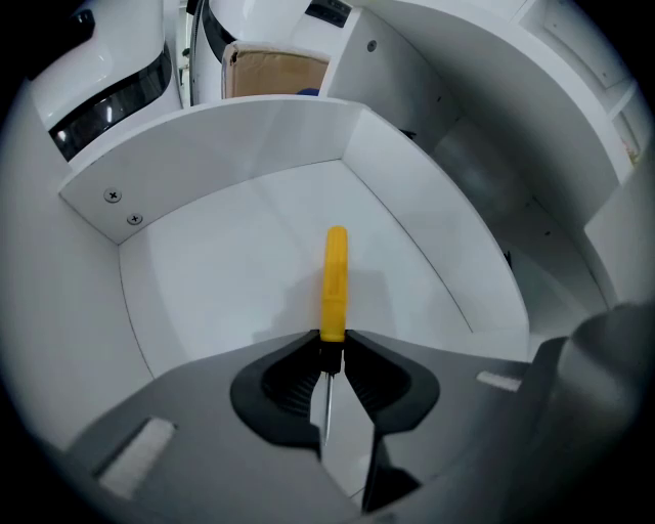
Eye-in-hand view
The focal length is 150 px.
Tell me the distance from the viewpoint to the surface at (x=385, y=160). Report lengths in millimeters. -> approx. 156 millimeters
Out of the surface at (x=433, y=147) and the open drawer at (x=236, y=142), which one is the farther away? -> the surface at (x=433, y=147)
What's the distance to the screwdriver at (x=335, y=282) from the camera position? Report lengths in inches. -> approx. 4.4 inches
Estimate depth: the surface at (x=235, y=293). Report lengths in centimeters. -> approx. 10.4 centimeters
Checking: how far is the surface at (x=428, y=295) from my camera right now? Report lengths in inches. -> approx. 6.2 inches
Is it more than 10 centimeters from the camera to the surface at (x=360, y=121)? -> yes
